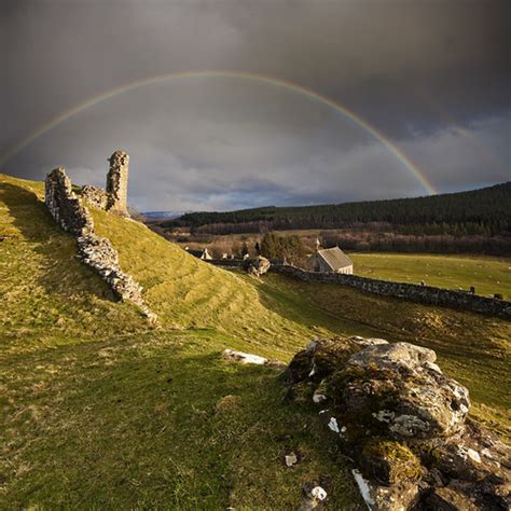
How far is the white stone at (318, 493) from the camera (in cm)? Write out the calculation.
Edge pixels: (313, 487), (325, 499)
Real size: about 32.3 cm
Size in pixels = sqrt((325 - 313)^2 + (499 - 487)^2) = 17 px
Focal length: about 350 px
Depth = focal length * real size / size in pixels = 350 * 32.3 / 17 = 665.0 cm
